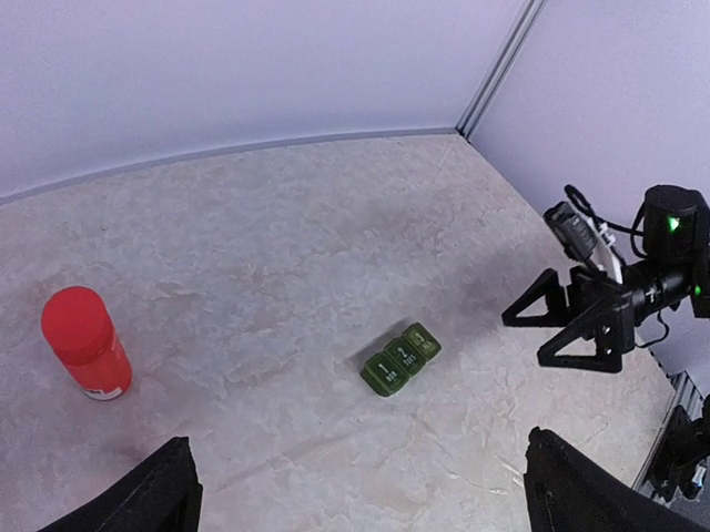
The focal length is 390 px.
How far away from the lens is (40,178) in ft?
1.327

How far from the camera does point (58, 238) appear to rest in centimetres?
35.9

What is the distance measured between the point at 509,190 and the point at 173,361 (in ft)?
2.199

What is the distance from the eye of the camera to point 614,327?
0.282 m

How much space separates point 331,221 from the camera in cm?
51.1

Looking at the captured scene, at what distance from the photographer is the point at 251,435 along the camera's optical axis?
0.314 meters

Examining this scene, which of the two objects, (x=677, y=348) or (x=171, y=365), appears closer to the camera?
(x=171, y=365)

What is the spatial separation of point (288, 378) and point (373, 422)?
0.091 m

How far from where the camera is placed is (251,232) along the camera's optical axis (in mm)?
458

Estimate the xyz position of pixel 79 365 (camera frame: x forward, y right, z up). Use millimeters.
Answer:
(224, -196, -69)

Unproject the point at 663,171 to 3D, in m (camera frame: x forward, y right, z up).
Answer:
(0.547, 0.562, 0.175)

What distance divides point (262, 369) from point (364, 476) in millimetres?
138

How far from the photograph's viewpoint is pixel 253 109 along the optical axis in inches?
21.45

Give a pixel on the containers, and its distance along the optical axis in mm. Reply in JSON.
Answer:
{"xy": [402, 358], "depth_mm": 383}

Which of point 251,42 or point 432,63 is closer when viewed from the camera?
point 251,42

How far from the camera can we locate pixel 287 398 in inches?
13.67

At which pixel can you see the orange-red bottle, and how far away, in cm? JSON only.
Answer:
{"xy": [84, 343], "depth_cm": 21.4}

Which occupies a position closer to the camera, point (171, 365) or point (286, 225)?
point (171, 365)

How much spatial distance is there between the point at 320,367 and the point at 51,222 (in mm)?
362
